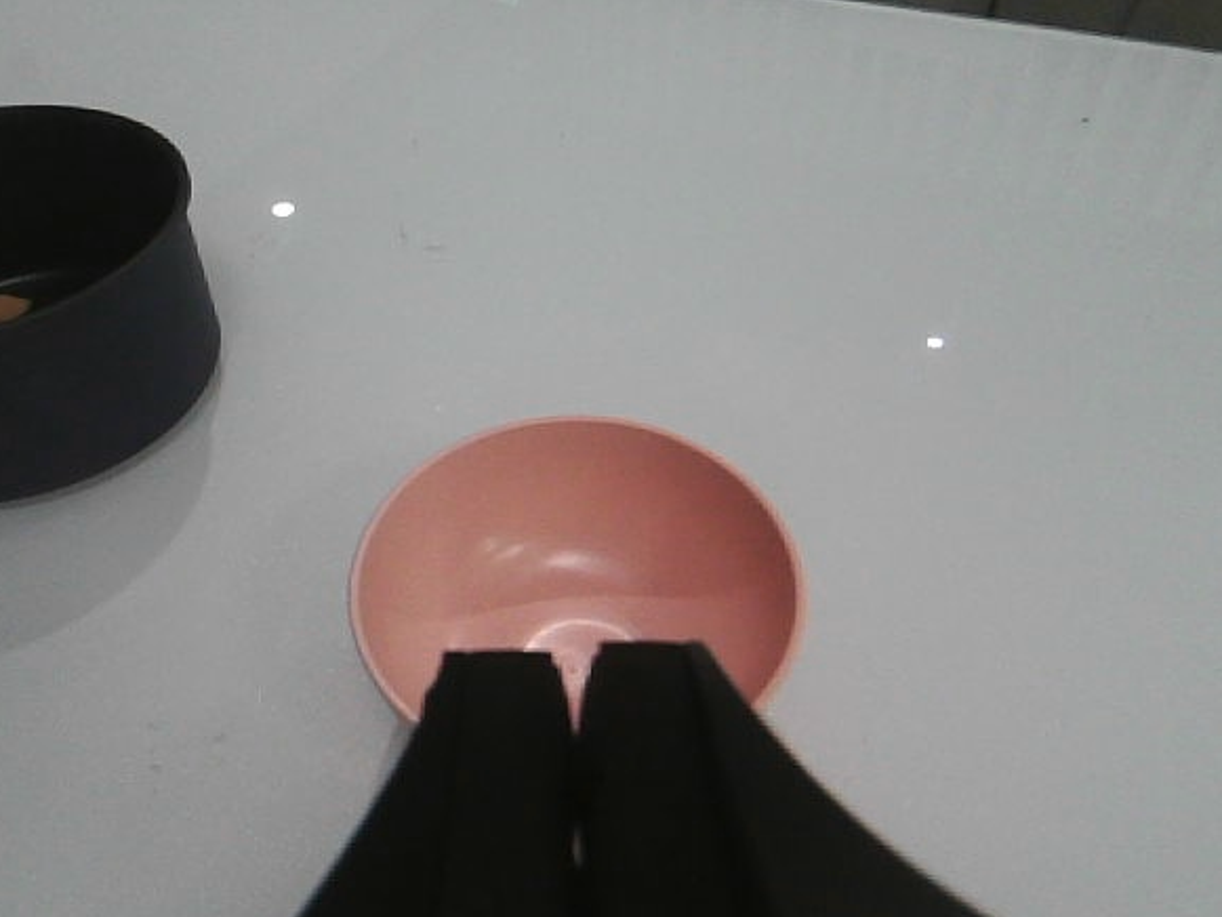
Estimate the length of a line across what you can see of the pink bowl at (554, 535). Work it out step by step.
Physical size ≈ 15.0 cm
Edges: (351, 574), (796, 555)
Apparent size = √((796 - 351)² + (574 - 555)²) = 445 px
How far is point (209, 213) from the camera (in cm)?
56.8
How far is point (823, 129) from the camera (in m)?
0.62
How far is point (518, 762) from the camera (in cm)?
9.0
